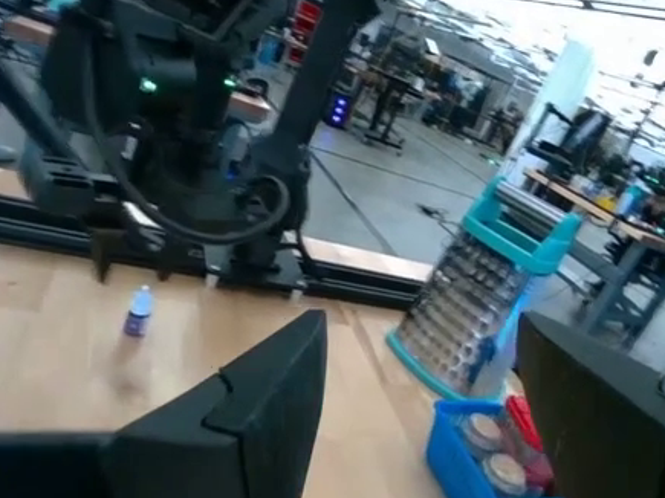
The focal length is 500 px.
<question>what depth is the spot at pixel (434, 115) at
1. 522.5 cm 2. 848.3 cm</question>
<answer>1</answer>
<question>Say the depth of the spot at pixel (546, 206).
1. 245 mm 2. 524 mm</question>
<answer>2</answer>
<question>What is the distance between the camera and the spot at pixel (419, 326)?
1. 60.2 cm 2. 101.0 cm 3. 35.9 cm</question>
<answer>1</answer>
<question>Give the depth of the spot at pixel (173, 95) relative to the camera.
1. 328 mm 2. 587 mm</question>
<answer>1</answer>
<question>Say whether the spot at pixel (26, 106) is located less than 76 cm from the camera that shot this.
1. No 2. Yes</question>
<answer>2</answer>
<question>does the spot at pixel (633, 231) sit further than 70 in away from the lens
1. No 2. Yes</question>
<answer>2</answer>
